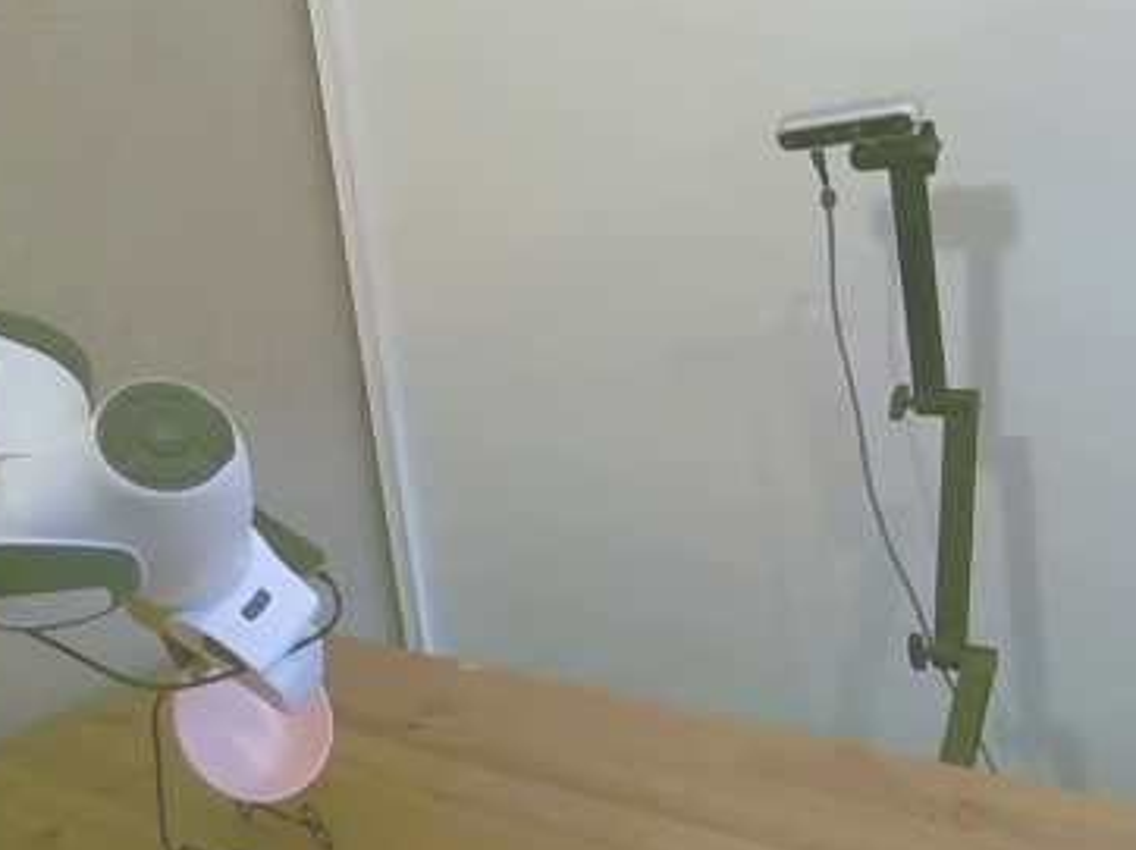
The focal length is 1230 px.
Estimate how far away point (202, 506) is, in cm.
64.1
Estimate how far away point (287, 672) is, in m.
0.774
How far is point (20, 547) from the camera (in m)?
0.634
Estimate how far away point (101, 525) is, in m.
0.639
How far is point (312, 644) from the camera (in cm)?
78.7
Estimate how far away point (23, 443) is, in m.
0.660
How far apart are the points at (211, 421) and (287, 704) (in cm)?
22.4
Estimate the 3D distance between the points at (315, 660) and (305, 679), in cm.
1.4
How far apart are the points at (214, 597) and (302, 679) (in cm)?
9.5
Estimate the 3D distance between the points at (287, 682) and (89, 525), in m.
0.191
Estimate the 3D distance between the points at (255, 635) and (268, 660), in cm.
1.7
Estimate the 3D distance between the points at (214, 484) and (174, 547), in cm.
4.5
